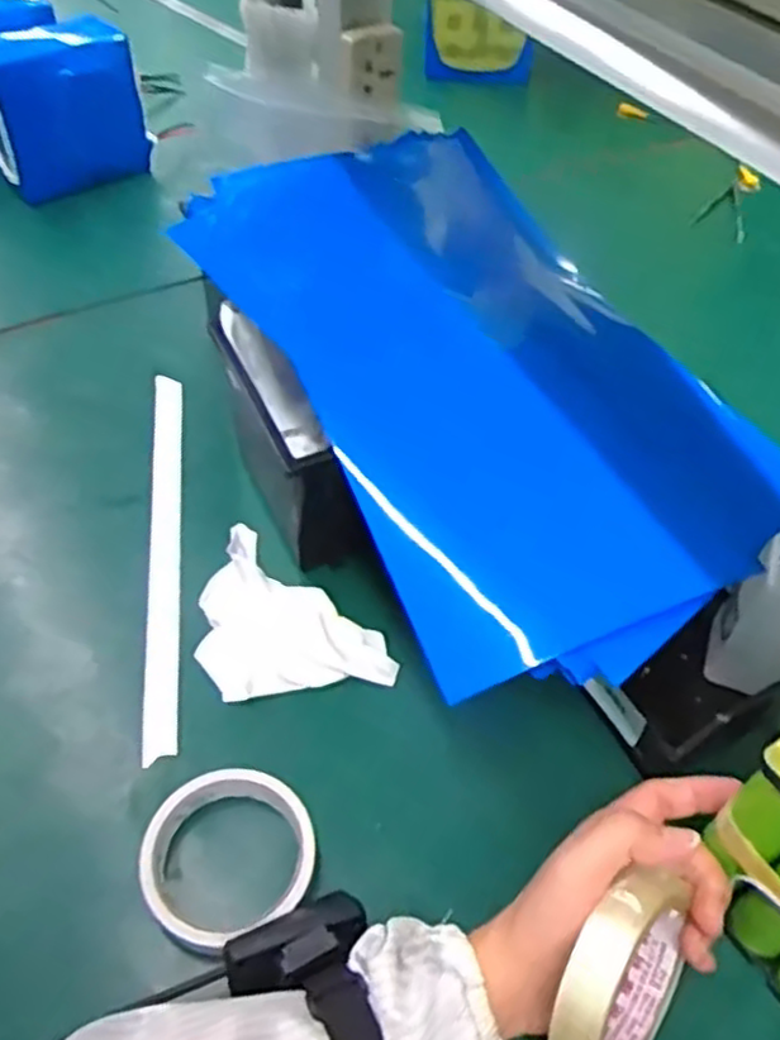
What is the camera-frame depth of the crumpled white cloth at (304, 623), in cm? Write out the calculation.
Opposite edges: (197, 661), (397, 663)
Physical size parallel to the image plane ≈ 13.3 cm
Size in pixels = sqrt((397 - 197)^2 + (663 - 661)^2) = 200 px
Focal length ≈ 830 px
Depth = focal length * physical size / size in pixels = 830 * 13.3 / 200 = 55.2 cm
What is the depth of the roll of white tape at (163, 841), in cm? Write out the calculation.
Opposite edges: (218, 769), (217, 956)
Physical size parallel to the image plane ≈ 10.3 cm
Size in pixels = sqrt((218 - 217)^2 + (956 - 769)^2) = 187 px
Depth = focal length * physical size / size in pixels = 830 * 10.3 / 187 = 45.7 cm
